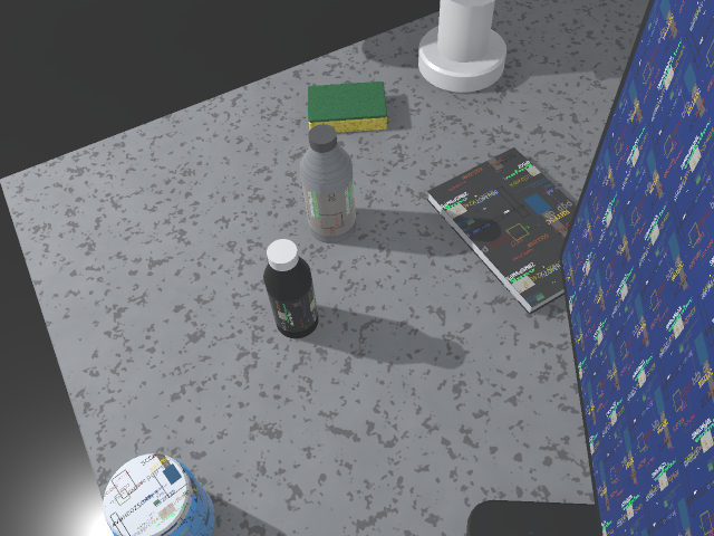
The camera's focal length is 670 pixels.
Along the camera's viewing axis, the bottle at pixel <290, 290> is 26.5 inches out.
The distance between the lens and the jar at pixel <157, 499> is 22.0 inches.
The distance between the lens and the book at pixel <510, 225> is 31.8 inches.
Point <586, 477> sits 25.6 inches from the camera.
